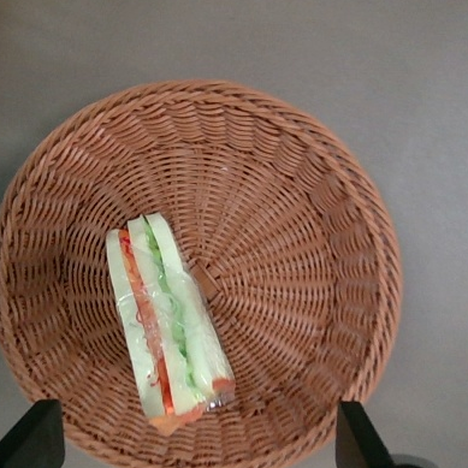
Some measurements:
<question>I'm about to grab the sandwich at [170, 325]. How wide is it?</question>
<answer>around 5.4 centimetres</answer>
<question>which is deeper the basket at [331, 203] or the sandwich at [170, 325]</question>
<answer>the basket</answer>
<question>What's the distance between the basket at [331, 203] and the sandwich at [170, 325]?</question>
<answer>around 14.3 centimetres</answer>
